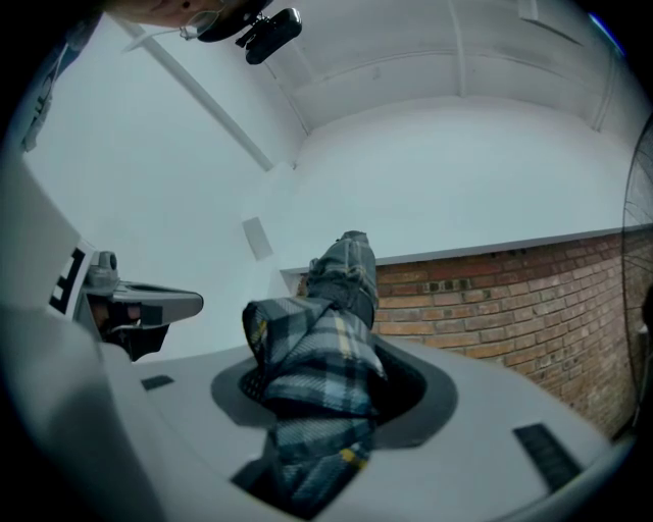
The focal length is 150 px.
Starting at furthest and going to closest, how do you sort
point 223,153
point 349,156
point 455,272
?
point 349,156 > point 223,153 > point 455,272

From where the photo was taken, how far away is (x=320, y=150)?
3.893 feet

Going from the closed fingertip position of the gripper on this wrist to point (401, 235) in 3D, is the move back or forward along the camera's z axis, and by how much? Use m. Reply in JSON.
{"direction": "forward", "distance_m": 0.505}

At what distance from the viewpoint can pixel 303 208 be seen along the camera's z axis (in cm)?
93.1

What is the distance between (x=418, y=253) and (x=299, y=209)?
0.730m

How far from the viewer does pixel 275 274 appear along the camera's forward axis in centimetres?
80.3

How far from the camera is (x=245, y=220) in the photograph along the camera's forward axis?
0.773 meters

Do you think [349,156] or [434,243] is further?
[349,156]

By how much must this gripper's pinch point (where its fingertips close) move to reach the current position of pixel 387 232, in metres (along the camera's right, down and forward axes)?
(0.249, -0.169, 0.535)

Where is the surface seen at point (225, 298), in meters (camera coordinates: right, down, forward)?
(-0.519, 0.190, 0.661)

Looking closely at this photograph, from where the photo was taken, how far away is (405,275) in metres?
0.685

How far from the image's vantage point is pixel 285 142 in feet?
3.664

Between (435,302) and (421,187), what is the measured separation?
1.798ft

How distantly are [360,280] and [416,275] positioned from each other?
2.217 ft

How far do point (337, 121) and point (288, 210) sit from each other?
1349 mm

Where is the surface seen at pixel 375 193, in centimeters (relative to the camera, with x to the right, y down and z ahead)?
(23.2, -34.7, 75.0)

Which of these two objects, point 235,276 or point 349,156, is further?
point 349,156

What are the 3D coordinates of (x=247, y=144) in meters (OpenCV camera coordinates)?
(-0.559, -0.770, 0.807)

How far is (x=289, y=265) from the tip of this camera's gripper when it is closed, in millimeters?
725

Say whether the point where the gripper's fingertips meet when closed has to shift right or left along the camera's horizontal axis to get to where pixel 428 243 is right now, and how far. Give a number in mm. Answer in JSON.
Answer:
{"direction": "right", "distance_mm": 390}

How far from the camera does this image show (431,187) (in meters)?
0.633

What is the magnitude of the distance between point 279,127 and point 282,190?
0.704m

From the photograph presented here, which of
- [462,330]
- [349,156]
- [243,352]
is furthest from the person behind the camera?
[349,156]

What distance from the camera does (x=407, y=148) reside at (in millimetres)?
798

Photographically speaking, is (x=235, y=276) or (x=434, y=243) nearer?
(x=434, y=243)

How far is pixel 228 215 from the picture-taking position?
0.716 m

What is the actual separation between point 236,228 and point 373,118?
5.063 feet
